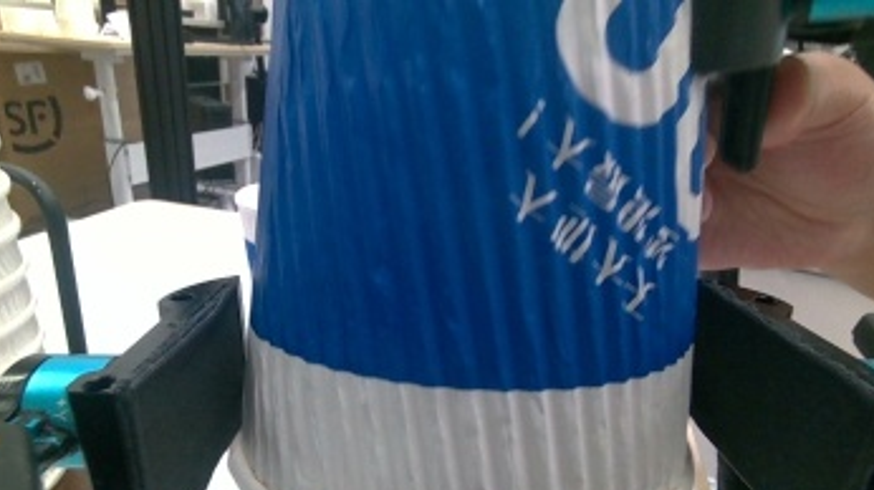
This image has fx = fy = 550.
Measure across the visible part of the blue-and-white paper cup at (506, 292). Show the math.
Physical size ≈ 6.1 cm
Endpoints: (257, 284), (693, 298)
Apparent size = sqrt((693 - 257)^2 + (298 - 284)^2) = 436 px
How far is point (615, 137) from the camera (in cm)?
6.2
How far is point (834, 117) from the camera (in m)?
0.147
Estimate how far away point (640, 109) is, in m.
0.062
